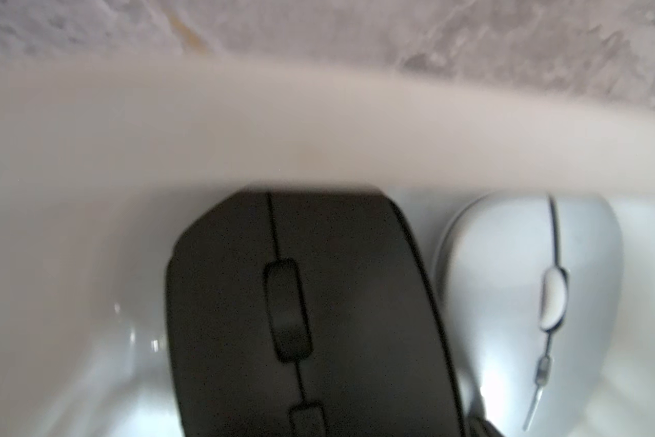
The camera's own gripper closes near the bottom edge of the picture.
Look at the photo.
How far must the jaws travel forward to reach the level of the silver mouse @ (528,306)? Approximately 0.8 centimeters.
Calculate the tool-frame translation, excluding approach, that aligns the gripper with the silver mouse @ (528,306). It's 4.6 centimeters right and 3.4 centimeters up in the gripper's frame.
